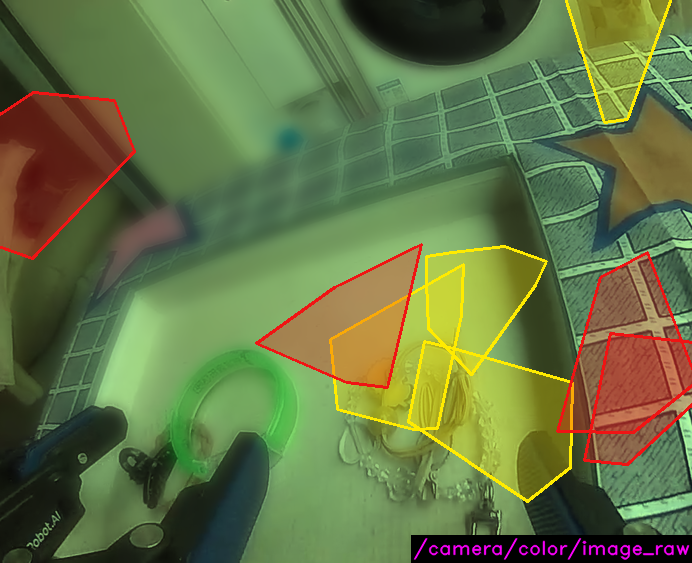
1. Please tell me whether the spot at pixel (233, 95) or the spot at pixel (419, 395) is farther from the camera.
The spot at pixel (233, 95).
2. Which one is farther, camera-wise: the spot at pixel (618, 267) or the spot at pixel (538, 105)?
The spot at pixel (538, 105).
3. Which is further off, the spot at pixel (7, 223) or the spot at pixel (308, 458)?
The spot at pixel (7, 223).
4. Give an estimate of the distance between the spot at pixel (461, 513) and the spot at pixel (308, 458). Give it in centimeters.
~7.9 cm.
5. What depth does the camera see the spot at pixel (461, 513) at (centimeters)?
~16.4 cm.
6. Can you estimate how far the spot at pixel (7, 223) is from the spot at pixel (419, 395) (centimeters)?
~117.7 cm.
